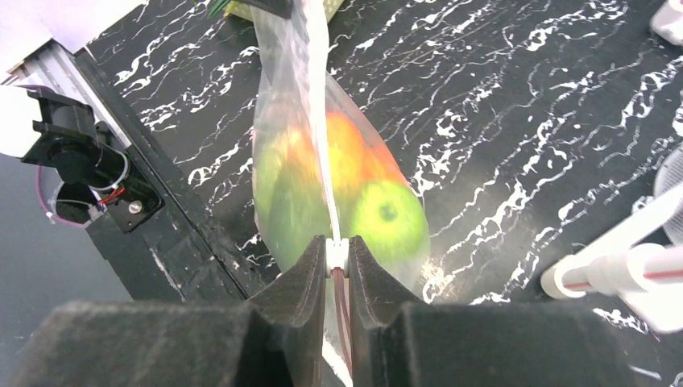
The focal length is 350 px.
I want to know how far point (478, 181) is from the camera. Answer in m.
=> ~0.455 meters
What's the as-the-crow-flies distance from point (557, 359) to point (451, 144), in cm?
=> ~47.3 centimeters
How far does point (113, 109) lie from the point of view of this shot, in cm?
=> ~57.3 centimeters
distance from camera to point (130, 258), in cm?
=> ~48.3 centimeters
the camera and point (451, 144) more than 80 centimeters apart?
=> No
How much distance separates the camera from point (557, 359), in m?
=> ~0.030 meters
